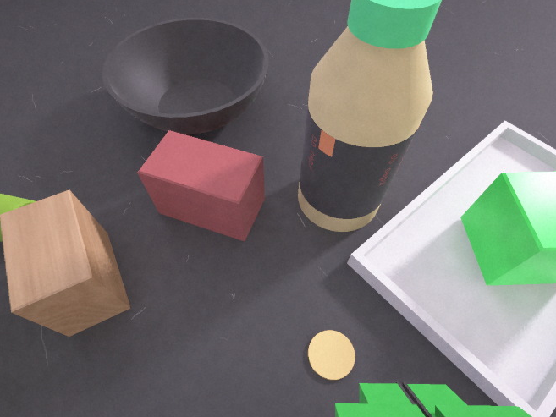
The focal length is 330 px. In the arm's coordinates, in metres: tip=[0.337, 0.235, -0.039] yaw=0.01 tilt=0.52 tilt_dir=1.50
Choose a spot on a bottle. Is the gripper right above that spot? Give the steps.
Bottle: at (365, 110)
Where the gripper would land: (367, 404)
Error right in the image: about -0.010 m
Error up in the image: about 0.097 m
Image right, in the arm's axes = (cos(yaw), sin(yaw)) = (cos(0.01), sin(0.01)) = (1.000, 0.010)
Image up, in the arm's axes = (-sin(yaw), cos(yaw)) = (-0.010, 1.000)
Move = error right * image right + error up * image up = -0.010 * (1.000, 0.010) + 0.097 * (-0.010, 1.000) = (-0.011, 0.097) m
Goal = tip + move = (0.337, 0.235) + (-0.011, 0.097) = (0.326, 0.332) m
Distance to move = sqrt((-0.011)^2 + 0.097^2) = 0.098 m
Lined up (within 0.02 m)? 0.098 >= 0.02, so no
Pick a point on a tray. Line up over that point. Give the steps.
Tray: at (459, 293)
Where the gripper would land: (367, 404)
Error right in the image: about 0.058 m
Error up in the image: about 0.054 m
Image right, in the arm's axes = (cos(yaw), sin(yaw)) = (cos(0.01), sin(0.01)) = (1.000, 0.010)
Image up, in the arm's axes = (-sin(yaw), cos(yaw)) = (-0.010, 1.000)
Move = error right * image right + error up * image up = 0.058 * (1.000, 0.010) + 0.054 * (-0.010, 1.000) = (0.057, 0.055) m
Goal = tip + move = (0.337, 0.235) + (0.057, 0.055) = (0.394, 0.290) m
Distance to move = sqrt(0.057^2 + 0.055^2) = 0.079 m
Lined up before moving (within 0.02 m)? 0.079 >= 0.02, so no
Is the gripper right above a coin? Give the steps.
Coin: at (331, 354)
Where the gripper would land: (367, 404)
Error right in the image: about -0.016 m
Error up in the image: about 0.021 m
Image right, in the arm's axes = (cos(yaw), sin(yaw)) = (cos(0.01), sin(0.01)) = (1.000, 0.010)
Image up, in the arm's axes = (-sin(yaw), cos(yaw)) = (-0.010, 1.000)
Move = error right * image right + error up * image up = -0.016 * (1.000, 0.010) + 0.021 * (-0.010, 1.000) = (-0.016, 0.021) m
Goal = tip + move = (0.337, 0.235) + (-0.016, 0.021) = (0.321, 0.256) m
Distance to move = sqrt((-0.016)^2 + 0.021^2) = 0.026 m
Lined up (within 0.02 m)? 0.026 >= 0.02, so no
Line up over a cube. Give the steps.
Cube: at (527, 228)
Where the gripper would land: (367, 404)
Error right in the image: about 0.073 m
Error up in the image: about 0.070 m
Image right, in the arm's axes = (cos(yaw), sin(yaw)) = (cos(0.01), sin(0.01)) = (1.000, 0.010)
Image up, in the arm's axes = (-sin(yaw), cos(yaw)) = (-0.010, 1.000)
Move = error right * image right + error up * image up = 0.073 * (1.000, 0.010) + 0.070 * (-0.010, 1.000) = (0.072, 0.071) m
Goal = tip + move = (0.337, 0.235) + (0.072, 0.071) = (0.409, 0.306) m
Distance to move = sqrt(0.072^2 + 0.071^2) = 0.101 m
Lined up before moving (within 0.02 m)? 0.101 >= 0.02, so no
